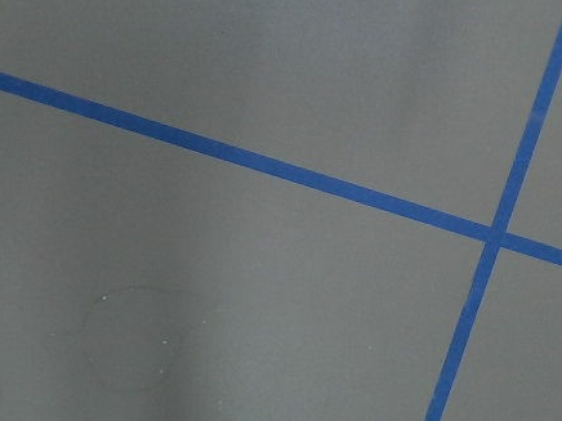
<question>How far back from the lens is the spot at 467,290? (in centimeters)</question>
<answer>About 38.1 cm.</answer>
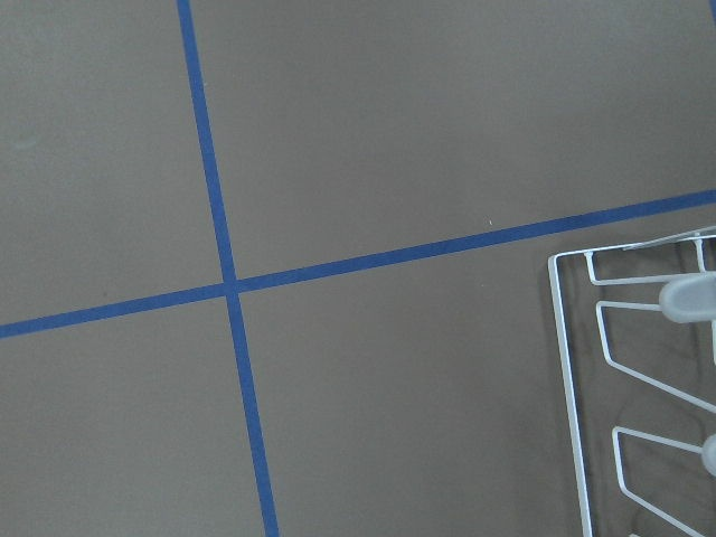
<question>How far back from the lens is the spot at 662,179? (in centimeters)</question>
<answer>About 38.5 cm.</answer>
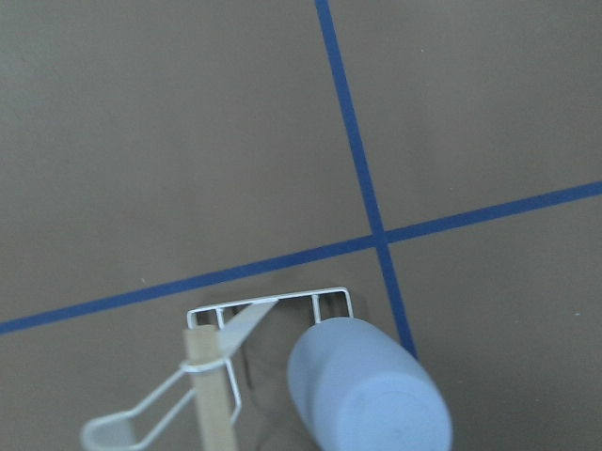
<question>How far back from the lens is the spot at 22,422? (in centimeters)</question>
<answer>About 38.6 cm.</answer>
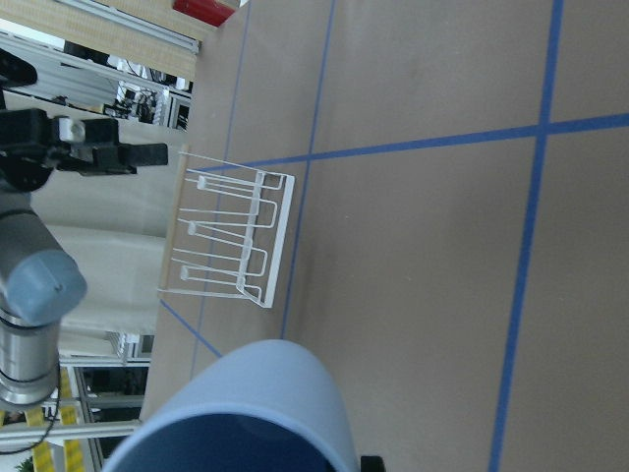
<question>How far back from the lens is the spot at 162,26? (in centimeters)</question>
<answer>About 131.4 cm.</answer>
